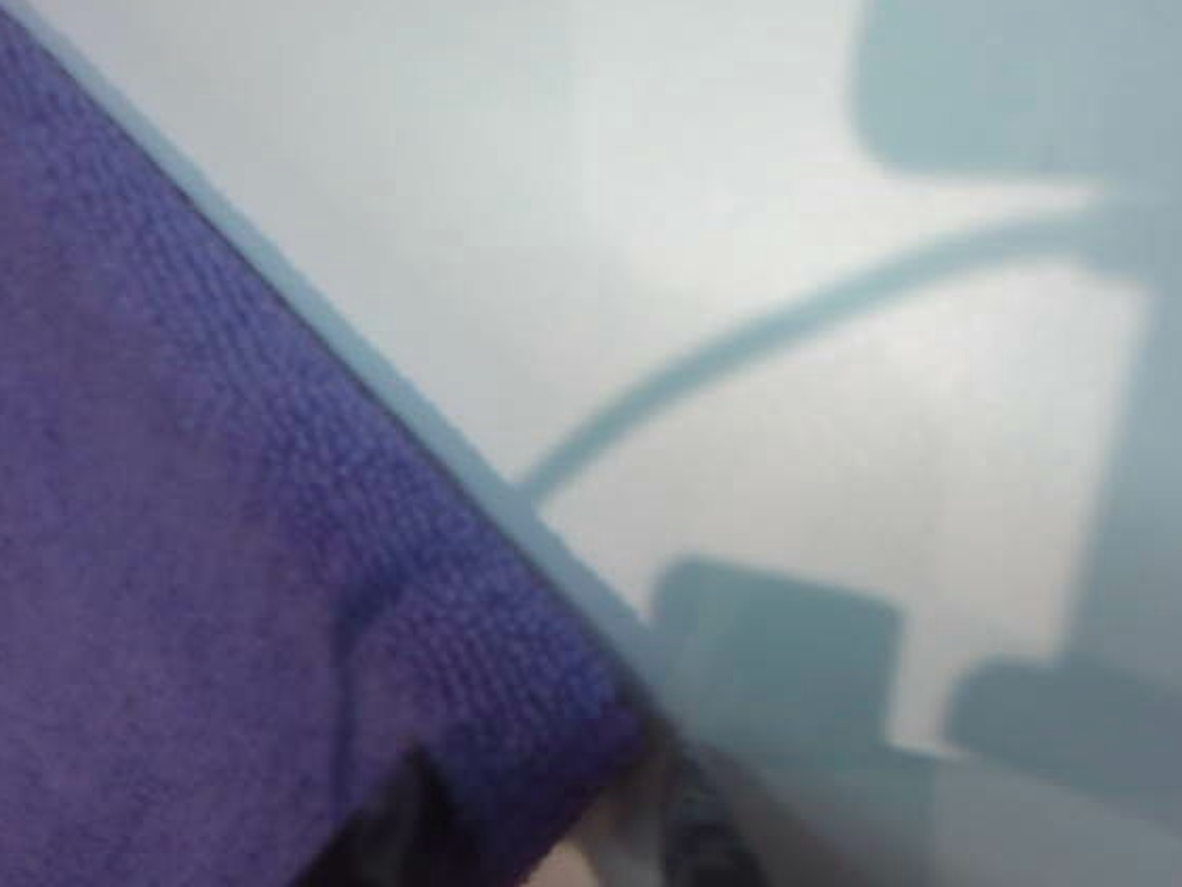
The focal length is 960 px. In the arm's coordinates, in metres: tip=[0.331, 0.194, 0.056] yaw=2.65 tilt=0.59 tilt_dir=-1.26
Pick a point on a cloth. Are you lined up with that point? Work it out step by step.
Cloth: pixel (188, 574)
Going straight down, the gripper lands at: (585, 723)
Error right in the picture ≈ -0.061 m
Error up in the picture ≈ 0.005 m
Picture right, in the arm's axes = (cos(yaw), sin(yaw)) = (cos(2.65), sin(2.65)) = (-0.882, 0.472)
Picture up, in the arm's axes = (-sin(yaw), cos(yaw)) = (-0.472, -0.882)
Move = error right * picture right + error up * picture up = -0.061 * (-0.882, 0.472) + 0.005 * (-0.472, -0.882) = (0.051, -0.033) m
New position = tip + move = (0.331, 0.194) + (0.051, -0.033) = (0.382, 0.161) m
Length of the move = sqrt(0.051^2 + (-0.033)^2) = 0.061 m
Lined up (within 0.02 m)? 0.061 >= 0.02, so no
